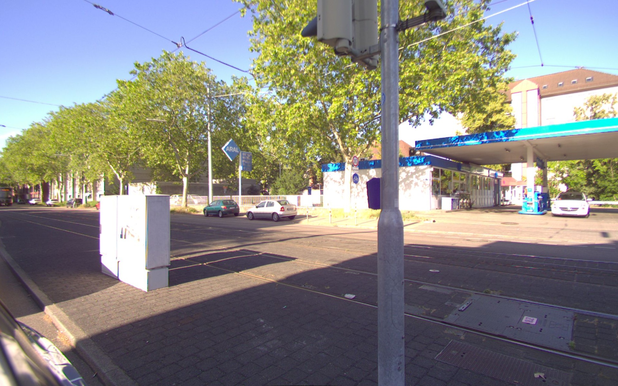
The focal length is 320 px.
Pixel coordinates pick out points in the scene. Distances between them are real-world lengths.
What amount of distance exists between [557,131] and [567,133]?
20.1 inches

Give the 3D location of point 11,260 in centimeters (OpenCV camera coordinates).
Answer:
(-682, 154, 747)

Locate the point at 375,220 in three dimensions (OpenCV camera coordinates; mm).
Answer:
(4288, 1660, 19448)

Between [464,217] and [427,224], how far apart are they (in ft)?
11.5

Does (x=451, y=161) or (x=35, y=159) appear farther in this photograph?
(x=35, y=159)

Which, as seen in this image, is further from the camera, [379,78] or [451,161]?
[451,161]

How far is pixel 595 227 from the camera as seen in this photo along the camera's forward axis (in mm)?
13778

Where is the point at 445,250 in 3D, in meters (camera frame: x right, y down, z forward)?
(3.53, 1.42, 8.02)

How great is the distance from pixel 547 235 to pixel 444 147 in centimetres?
1062

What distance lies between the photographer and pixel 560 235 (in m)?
12.0

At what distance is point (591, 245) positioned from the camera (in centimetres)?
912

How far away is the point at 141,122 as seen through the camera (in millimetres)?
28509

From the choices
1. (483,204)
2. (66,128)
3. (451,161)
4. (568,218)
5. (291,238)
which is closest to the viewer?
(291,238)

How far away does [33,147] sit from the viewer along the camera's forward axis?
6266 centimetres

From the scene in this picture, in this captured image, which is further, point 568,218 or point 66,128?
point 66,128

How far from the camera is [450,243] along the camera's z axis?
9519mm

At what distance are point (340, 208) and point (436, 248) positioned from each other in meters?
14.5

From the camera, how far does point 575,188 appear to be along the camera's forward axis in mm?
42844

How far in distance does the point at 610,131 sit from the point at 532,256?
15.8 meters

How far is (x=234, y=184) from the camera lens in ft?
168

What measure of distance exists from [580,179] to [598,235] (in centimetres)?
3641

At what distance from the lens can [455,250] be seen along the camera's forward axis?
26.3ft

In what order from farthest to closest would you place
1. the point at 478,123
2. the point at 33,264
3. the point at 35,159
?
the point at 35,159
the point at 478,123
the point at 33,264
